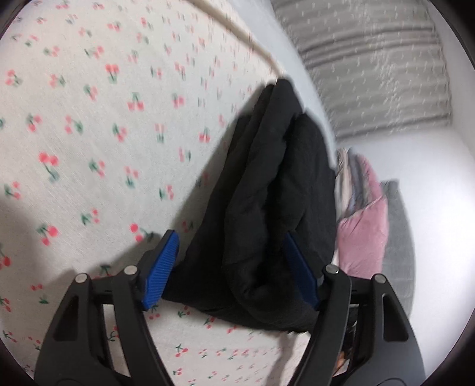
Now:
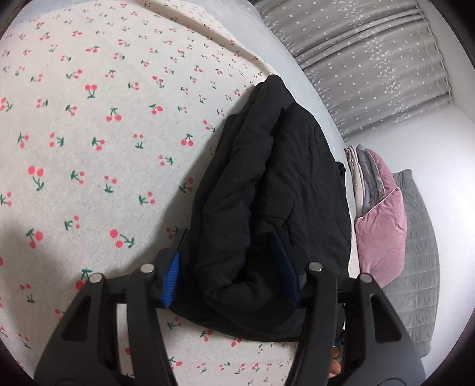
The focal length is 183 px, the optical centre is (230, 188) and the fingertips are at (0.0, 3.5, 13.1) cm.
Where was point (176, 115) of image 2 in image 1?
[195, 107]
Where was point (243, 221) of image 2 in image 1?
[260, 222]
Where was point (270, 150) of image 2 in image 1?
[283, 154]
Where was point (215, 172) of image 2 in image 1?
[234, 172]
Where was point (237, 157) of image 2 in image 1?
[257, 158]
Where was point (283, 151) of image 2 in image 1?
[296, 158]
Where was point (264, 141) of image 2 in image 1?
[278, 144]
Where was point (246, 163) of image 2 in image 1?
[264, 165]
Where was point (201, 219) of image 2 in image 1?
[221, 217]
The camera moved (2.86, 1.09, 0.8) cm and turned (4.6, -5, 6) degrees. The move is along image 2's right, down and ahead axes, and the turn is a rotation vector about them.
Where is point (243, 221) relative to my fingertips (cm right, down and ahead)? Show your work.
In image 1: (260, 222)
Lens distortion: small
With the camera's turn undone = (260, 222) rotated by (-4.6, 5, -6) degrees = (282, 234)
Disparity in x = 282 - 243 = 39 px
Pixels from centre = 282 - 230 = 52 px
Depth = (focal length * move right - pixels from centre * move ahead) / disparity = (183 * 2.86 - 52 * 0.8) / 39 = (523.38 - 41.6) / 39 = 481.78 / 39 = 12.4 cm
Right of the camera = (x - centre x) * depth / focal length = (243 - 230) * 12.4 / 183 = 0.9 cm
Down from the camera = (y - centre y) * depth / focal length = (221 - 188) * 12.4 / 183 = 2.2 cm
From the fingertips = (right, down, depth) - fingertips = (0.9, 2.2, 12.4) - (0.0, 3.5, 13.1) = (0.9, -1.3, -0.7) cm
Would the fingertips close on that exact spot? maybe
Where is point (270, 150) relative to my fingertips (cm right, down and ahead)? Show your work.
In image 1: (283, 154)
Lens distortion: small
With the camera's turn undone = (283, 154) rotated by (-4.6, 5, -6) degrees = (297, 162)
Disparity in x = 297 - 270 = 27 px
Pixels from centre = 297 - 230 = 67 px
Depth = (focal length * move right - pixels from centre * move ahead) / disparity = (183 * 2.86 - 67 * 0.8) / 27 = (523.38 - 53.6) / 27 = 469.78 / 27 = 17.4 cm
Right of the camera ~ 4.0 cm
Down from the camera ~ -3.8 cm
From the fingertips = (right, down, depth) - fingertips = (4.0, -3.8, 17.4) - (0.0, 3.5, 13.1) = (4.0, -7.3, 4.3) cm
Would the fingertips close on that exact spot? no
